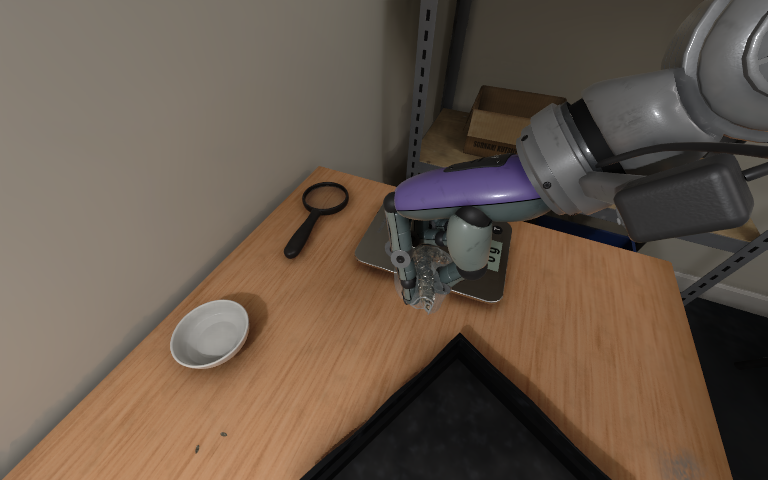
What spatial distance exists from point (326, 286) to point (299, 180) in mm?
283

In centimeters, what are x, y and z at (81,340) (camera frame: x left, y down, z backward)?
(33.1, 11.0, -32.8)

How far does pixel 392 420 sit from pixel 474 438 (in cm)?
8.5

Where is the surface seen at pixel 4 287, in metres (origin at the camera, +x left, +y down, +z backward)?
(0.327, 0.041, -0.259)

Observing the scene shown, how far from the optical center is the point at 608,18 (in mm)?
846

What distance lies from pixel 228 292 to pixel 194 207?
0.411 feet

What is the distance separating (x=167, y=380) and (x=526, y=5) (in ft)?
4.012

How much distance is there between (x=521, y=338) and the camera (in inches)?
15.06

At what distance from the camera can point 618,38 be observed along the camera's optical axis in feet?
2.841

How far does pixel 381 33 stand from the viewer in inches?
29.86

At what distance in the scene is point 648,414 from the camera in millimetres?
326

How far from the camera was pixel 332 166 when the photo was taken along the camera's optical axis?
2.398 feet

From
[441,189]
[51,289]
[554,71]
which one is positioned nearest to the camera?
[441,189]

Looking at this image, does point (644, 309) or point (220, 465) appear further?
point (644, 309)

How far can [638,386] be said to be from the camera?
1.134 ft

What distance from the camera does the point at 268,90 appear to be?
46.9cm

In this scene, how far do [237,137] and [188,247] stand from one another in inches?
6.78

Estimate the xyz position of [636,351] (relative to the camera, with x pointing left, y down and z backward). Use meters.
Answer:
(-0.314, 0.139, -0.373)

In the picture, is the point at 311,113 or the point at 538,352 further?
the point at 311,113

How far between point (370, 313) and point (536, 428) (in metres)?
0.219

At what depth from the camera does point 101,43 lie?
10.62 inches

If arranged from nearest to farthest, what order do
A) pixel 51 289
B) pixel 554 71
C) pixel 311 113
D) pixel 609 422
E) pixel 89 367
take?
pixel 51 289, pixel 609 422, pixel 89 367, pixel 311 113, pixel 554 71
